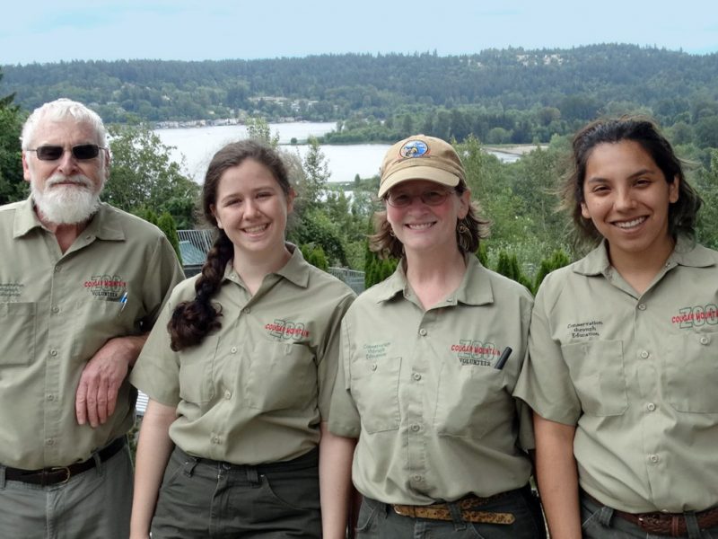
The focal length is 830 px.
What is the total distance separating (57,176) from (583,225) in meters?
1.83

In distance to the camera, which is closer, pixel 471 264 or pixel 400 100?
pixel 471 264

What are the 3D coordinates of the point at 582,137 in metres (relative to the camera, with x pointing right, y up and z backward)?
(0.65, 0.38, -2.42)

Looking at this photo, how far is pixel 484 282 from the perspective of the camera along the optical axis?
98.7 inches

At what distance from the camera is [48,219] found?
9.93ft

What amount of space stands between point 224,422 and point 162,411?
1.12ft

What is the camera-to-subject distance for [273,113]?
54.6m

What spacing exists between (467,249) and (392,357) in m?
0.46

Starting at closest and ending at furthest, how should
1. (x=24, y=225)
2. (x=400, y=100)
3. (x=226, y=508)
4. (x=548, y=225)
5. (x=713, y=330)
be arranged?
1. (x=713, y=330)
2. (x=226, y=508)
3. (x=24, y=225)
4. (x=548, y=225)
5. (x=400, y=100)

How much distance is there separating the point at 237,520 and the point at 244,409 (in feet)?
1.13

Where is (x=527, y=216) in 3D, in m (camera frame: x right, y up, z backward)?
(9.79, 3.11, -48.47)

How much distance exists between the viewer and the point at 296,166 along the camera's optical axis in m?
2.90

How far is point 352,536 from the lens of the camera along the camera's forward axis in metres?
2.79

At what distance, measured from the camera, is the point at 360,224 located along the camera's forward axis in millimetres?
40156

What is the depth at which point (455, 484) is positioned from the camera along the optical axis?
231 centimetres

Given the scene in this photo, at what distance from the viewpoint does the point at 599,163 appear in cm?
231

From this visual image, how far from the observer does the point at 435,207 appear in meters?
2.49

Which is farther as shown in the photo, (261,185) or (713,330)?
(261,185)

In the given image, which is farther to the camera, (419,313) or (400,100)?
(400,100)

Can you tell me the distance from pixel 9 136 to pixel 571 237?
2771 cm

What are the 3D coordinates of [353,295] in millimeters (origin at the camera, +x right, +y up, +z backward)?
(-19, -85, -2779)

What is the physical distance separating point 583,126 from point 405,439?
1067 millimetres

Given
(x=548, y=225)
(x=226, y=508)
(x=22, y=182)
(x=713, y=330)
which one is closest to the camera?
(x=713, y=330)
